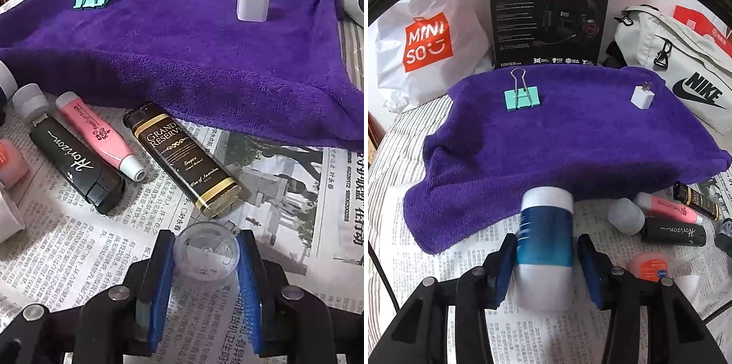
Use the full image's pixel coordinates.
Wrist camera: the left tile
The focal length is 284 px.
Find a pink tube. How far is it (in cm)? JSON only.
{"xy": [98, 135], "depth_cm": 15.1}
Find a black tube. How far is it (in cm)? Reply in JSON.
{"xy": [80, 163], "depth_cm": 14.0}
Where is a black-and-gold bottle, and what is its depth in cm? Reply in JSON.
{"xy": [186, 165], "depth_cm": 14.1}
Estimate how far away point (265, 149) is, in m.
0.16
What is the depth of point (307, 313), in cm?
6.6
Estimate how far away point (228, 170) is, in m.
0.15
